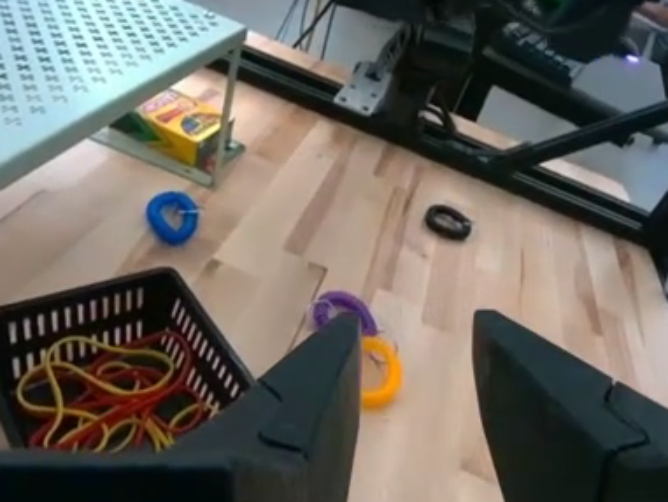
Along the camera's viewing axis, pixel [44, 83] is 296 mm out.
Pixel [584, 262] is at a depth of 630 mm.
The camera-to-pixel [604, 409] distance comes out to 66 mm.
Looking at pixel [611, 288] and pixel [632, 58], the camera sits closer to pixel [611, 288].
